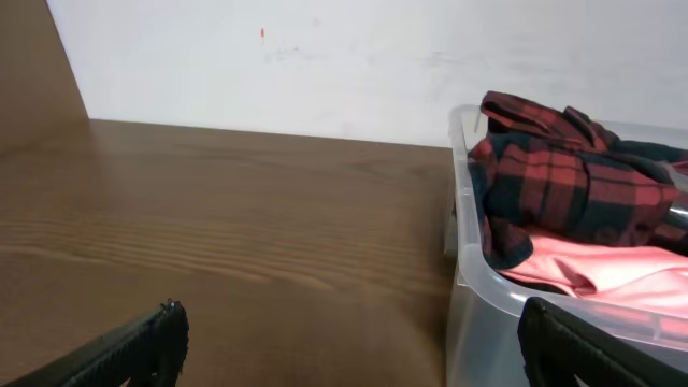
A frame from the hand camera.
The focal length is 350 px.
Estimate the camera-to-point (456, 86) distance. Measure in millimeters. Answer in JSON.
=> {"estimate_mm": 560}
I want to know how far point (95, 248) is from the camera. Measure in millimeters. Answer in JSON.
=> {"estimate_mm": 355}
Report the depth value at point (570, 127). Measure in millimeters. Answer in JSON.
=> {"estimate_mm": 318}
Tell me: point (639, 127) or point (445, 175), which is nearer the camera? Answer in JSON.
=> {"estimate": "point (639, 127)"}
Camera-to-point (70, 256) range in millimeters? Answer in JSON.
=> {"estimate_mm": 344}
